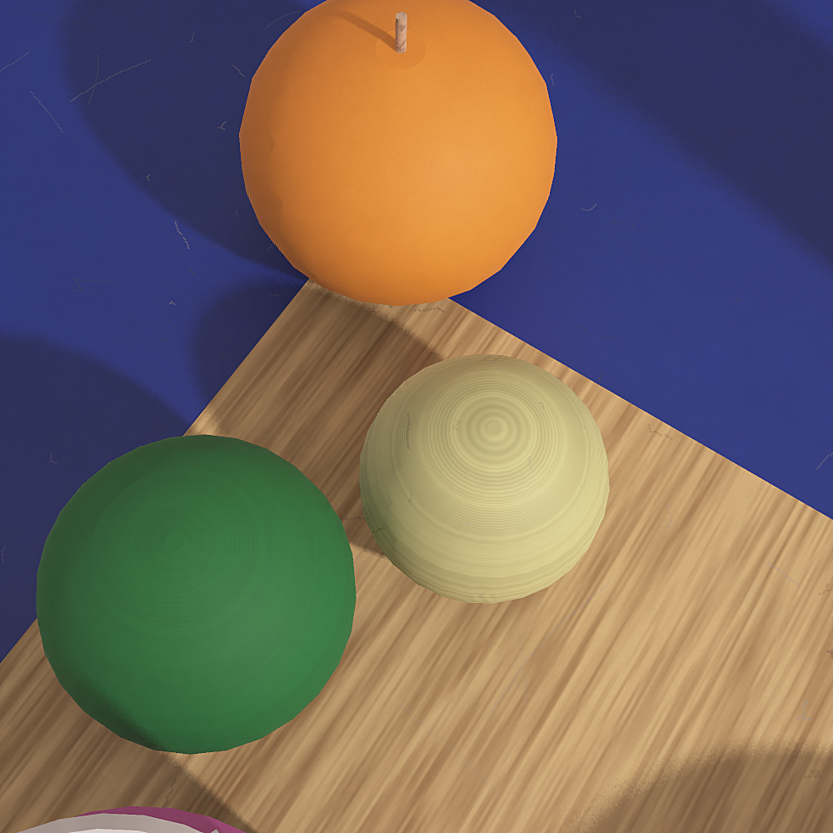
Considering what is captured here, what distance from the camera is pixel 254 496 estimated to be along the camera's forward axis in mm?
230

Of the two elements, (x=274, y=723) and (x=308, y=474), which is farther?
(x=308, y=474)

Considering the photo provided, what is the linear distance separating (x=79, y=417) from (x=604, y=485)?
0.137m

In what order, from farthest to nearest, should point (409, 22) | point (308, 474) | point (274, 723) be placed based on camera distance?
point (308, 474)
point (409, 22)
point (274, 723)

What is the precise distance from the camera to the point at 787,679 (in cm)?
28.0

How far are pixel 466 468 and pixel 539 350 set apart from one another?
82mm

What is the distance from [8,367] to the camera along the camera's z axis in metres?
0.308

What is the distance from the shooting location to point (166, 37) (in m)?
0.354

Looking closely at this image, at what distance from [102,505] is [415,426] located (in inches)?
2.58

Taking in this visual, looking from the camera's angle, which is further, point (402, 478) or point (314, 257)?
point (314, 257)

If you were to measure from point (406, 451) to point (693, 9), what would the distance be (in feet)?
0.651

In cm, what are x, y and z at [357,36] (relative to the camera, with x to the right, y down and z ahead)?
(-1.3, -8.6, 26.4)

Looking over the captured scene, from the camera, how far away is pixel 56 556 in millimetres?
230

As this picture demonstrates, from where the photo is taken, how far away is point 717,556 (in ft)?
0.957

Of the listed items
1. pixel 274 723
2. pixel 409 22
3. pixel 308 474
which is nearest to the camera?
pixel 274 723

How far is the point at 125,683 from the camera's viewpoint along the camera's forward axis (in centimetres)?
22.1

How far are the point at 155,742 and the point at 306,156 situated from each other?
129 millimetres

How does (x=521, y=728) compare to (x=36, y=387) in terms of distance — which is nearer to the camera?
(x=521, y=728)

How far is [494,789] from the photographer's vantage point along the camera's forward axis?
10.54 inches

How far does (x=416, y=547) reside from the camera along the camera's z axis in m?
0.249

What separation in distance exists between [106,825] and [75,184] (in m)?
0.226

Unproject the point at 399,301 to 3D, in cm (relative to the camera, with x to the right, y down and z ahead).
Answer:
(-0.4, -2.8, 28.9)

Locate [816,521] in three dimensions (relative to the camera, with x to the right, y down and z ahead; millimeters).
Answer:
(101, 27, 296)
